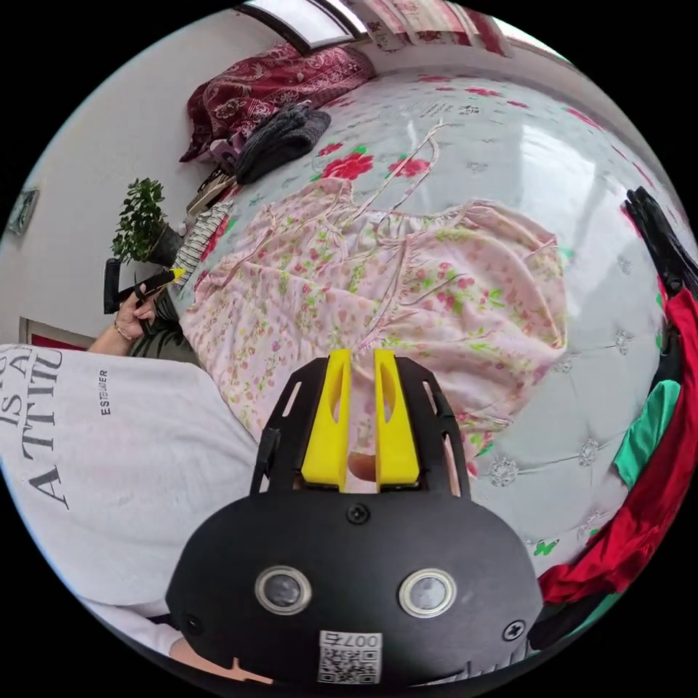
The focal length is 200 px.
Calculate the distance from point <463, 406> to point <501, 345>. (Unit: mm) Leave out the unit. 71
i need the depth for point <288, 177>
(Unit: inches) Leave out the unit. 16.3
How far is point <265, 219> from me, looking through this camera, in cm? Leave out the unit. 39.3
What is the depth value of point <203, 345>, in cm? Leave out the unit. 38.3
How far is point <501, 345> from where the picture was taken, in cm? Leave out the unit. 16.9
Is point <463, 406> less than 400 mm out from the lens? Yes
